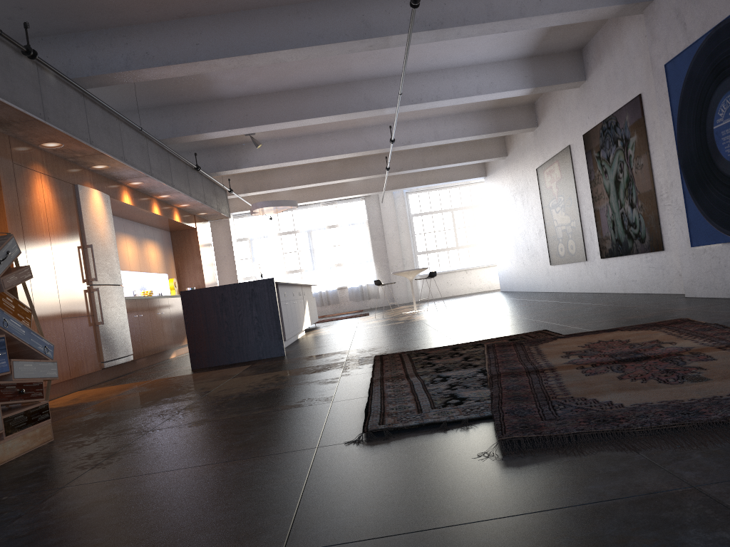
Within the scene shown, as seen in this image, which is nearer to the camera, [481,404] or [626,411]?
[626,411]

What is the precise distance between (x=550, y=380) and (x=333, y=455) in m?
1.34

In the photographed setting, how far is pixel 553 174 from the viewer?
12522 mm

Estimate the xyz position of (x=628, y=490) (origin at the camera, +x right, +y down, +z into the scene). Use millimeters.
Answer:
(646, 555, 1724)

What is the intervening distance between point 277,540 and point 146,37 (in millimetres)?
6832

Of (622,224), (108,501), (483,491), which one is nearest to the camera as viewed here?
(483,491)

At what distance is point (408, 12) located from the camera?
23.6 ft

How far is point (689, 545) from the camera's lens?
136cm

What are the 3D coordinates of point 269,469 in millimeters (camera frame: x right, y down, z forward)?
(-483, 721, 2504)

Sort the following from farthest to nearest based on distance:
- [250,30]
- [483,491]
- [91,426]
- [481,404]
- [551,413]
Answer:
[250,30] > [91,426] > [481,404] > [551,413] > [483,491]

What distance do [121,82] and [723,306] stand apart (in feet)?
22.8

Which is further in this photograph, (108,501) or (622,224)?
(622,224)

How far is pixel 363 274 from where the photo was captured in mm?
21255

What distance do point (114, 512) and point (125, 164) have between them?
6.88 m

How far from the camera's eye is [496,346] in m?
5.20

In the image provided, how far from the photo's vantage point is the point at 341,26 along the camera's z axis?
7.16 metres

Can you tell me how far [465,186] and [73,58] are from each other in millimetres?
16052

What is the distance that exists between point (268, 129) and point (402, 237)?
37.6 feet

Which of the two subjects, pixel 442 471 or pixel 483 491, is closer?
pixel 483 491

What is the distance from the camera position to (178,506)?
2.18m

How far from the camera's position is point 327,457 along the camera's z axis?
2.55m

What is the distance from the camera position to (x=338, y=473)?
229 centimetres

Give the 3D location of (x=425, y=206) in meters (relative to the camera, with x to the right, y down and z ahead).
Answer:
(1.17, -2.80, 21.81)
